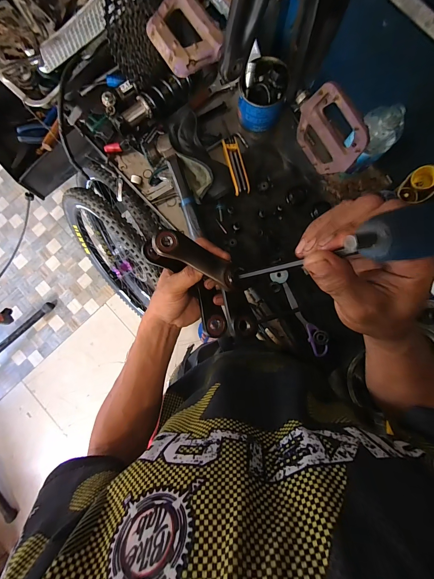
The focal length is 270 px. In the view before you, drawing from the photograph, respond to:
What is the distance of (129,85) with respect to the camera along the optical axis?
0.57 meters

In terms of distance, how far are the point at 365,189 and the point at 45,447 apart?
5.751 feet

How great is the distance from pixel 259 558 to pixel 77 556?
5.12 inches

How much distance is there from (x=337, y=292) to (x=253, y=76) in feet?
1.79

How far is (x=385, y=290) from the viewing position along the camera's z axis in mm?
202

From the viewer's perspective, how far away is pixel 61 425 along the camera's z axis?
4.516 ft

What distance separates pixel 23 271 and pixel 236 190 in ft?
4.58

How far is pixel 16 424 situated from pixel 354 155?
184.2cm

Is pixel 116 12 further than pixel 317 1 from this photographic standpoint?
Yes

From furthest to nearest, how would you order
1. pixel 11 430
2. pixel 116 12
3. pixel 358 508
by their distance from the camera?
pixel 11 430, pixel 116 12, pixel 358 508

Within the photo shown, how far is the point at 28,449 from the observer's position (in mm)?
1392

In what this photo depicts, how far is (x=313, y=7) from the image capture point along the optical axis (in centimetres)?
22.9

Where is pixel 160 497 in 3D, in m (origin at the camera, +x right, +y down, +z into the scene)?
(-0.046, 0.163, 0.218)

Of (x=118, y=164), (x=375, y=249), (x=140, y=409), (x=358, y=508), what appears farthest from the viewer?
(x=118, y=164)

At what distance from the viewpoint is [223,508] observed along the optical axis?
20.1 centimetres

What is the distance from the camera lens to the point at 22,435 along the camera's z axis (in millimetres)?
1408

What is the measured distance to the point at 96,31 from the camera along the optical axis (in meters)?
0.53

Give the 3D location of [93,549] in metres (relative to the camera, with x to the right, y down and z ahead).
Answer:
(-0.091, 0.191, 0.203)

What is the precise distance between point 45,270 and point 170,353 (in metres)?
1.37

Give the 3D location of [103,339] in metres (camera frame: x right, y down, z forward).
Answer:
(-0.612, 0.261, 1.442)

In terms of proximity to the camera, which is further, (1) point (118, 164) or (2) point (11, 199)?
(2) point (11, 199)

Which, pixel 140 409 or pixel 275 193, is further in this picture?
pixel 275 193

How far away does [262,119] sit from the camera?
57.8cm
